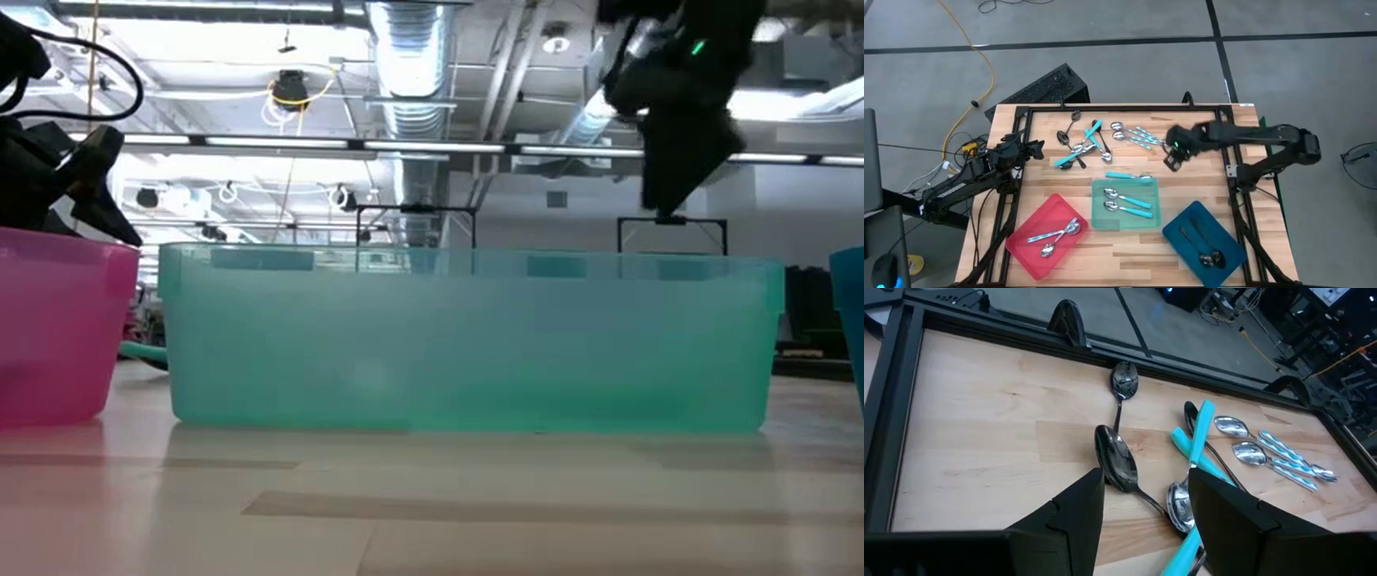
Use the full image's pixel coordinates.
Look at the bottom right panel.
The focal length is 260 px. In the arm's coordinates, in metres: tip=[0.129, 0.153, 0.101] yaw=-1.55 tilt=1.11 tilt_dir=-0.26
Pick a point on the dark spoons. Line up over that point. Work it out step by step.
Dark spoons: pixel (1116, 455)
Where the gripper would land: (1059, 549)
Gap right in the picture ≈ 0.032 m
Gap up in the picture ≈ 0.077 m
Picture right, in the arm's axes = (cos(yaw), sin(yaw)) = (cos(-1.55), sin(-1.55)) = (0.021, -1.000)
Picture up, in the arm's axes = (-sin(yaw), cos(yaw)) = (1.000, 0.021)
Move = gap right × picture right + gap up × picture up = 0.032 × (0.021, -1.000) + 0.077 × (1.000, 0.021) = (0.078, -0.030) m
Goal = tip + move = (0.129, 0.153) + (0.078, -0.030) = (0.207, 0.123) m
Distance to move = √(0.078² + (-0.030)²) = 0.084 m
Lined up before the move (within 0.02 m)? 0.084 ≥ 0.02, so no
